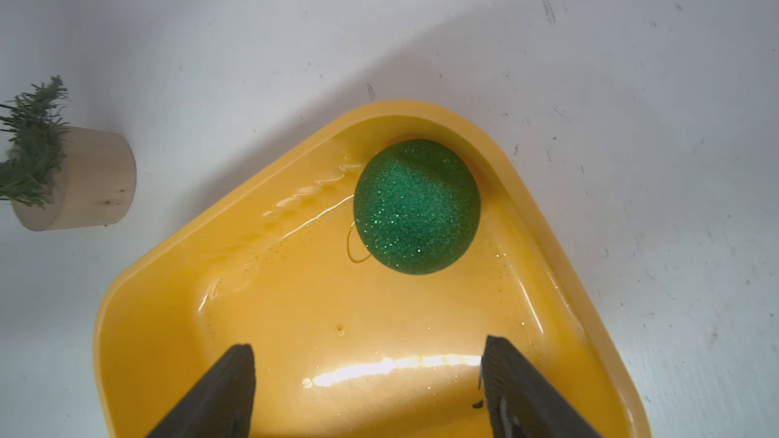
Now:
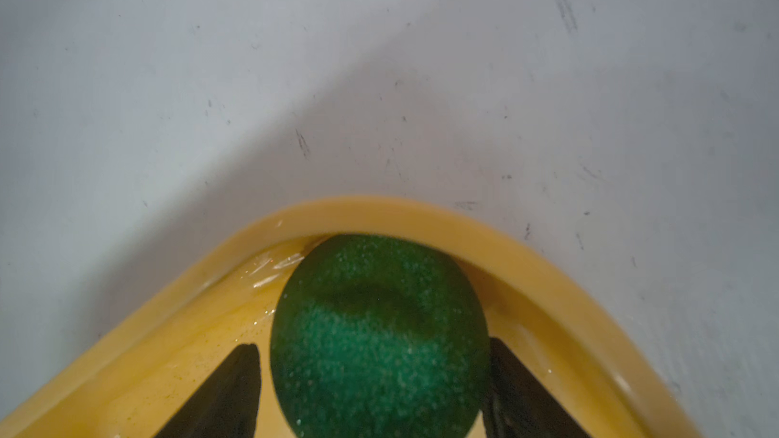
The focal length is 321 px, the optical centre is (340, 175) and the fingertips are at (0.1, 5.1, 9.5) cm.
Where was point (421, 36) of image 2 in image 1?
[456, 24]
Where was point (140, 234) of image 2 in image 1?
[247, 151]
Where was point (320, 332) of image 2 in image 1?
[392, 178]
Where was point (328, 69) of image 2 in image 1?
[392, 43]
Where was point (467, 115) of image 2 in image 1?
[482, 74]
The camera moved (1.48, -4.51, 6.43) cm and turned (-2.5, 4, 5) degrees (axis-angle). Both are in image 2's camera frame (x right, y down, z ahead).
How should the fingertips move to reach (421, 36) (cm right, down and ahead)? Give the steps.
In image 1: (456, 24)
Lens distortion: small, but non-square pixels can throw off triangulation
Depth ≈ 11.7 cm
Right of the camera ≈ 2.9 cm
Down from the camera ≈ -4.8 cm
From the fingertips = (right, down, depth) − fingertips = (2.9, -4.8, 11.7) − (0.1, 5.1, 9.5) = (2.8, -9.9, 2.2) cm
Between the fingers? no
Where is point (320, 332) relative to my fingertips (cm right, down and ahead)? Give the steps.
In image 1: (392, 178)
Lens distortion: small
Without the rotation = (392, 178) rotated by (2.5, -4, -5) degrees = (369, 160)
Parallax in y = 160 − 332 = -172 px
Pixels from centre = 160 − 175 = -15 px
Depth = (focal length × move down − pixels from centre × move ahead) / parallax = (321 × (-4.51) − (-15) × 6.43) / (-172) = (-1447.71 − (-96.45)) / (-172) = -1351.26 / (-172) = 7.9 cm
Right of the camera ≈ -0.5 cm
Down from the camera ≈ 3.6 cm
From the fingertips = (right, down, depth) − fingertips = (-0.5, 3.6, 7.9) − (0.1, 5.1, 9.5) = (-0.6, -1.5, -1.6) cm
Between the fingers? no
